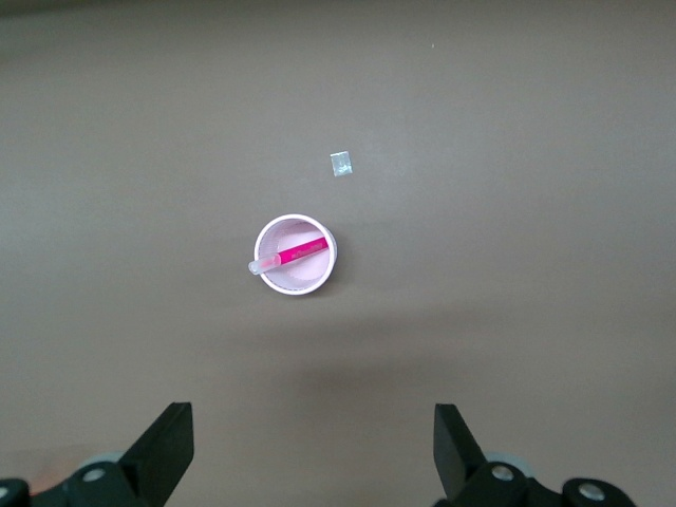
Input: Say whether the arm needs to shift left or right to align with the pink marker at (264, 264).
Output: left
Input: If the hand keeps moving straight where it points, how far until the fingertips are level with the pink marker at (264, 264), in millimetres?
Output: 292 mm
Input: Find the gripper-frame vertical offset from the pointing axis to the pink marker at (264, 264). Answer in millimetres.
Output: up by 30 mm
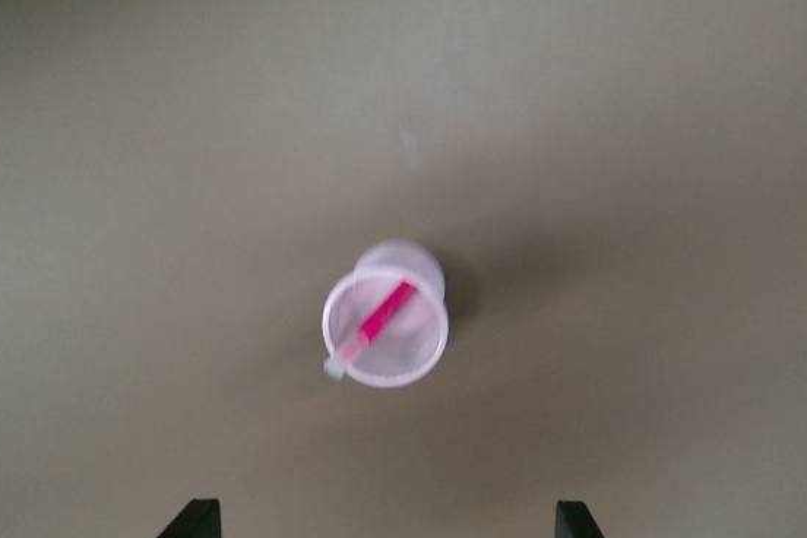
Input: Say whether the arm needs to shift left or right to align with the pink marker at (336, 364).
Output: left
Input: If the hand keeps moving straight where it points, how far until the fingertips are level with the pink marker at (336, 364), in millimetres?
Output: 241 mm
